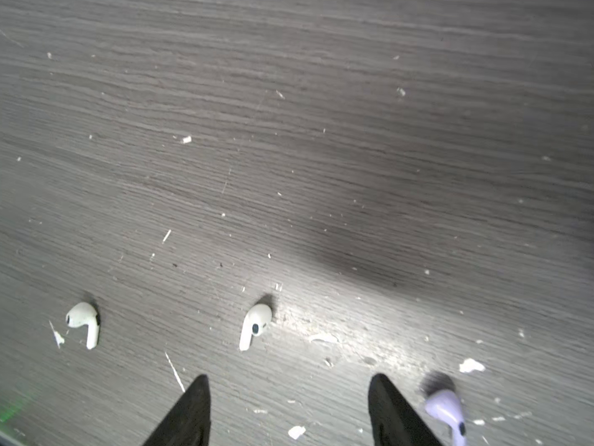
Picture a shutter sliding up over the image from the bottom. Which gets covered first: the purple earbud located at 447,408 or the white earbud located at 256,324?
The purple earbud.
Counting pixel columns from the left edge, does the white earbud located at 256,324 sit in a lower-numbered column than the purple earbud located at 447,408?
Yes.
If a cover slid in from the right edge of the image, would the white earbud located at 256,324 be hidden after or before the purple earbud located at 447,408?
After.
